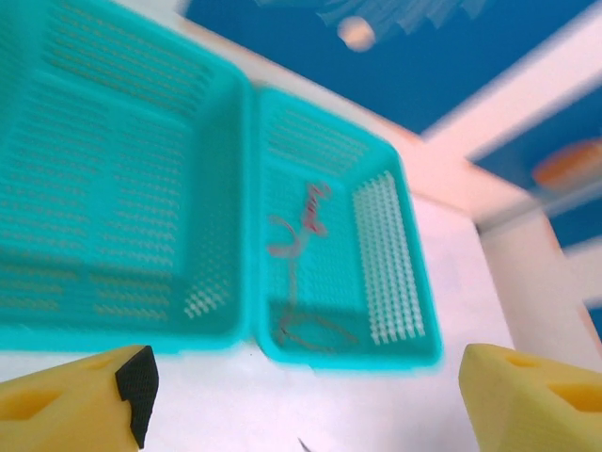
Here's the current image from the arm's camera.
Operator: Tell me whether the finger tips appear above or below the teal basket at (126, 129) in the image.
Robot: The finger tips appear below the teal basket at (126, 129) in the image.
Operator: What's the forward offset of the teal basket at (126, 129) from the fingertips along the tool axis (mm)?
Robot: 382 millimeters ahead.
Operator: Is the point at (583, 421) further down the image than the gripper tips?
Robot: Yes.
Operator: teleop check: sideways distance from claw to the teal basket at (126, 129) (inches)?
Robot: Close to 8.5 inches to the left.
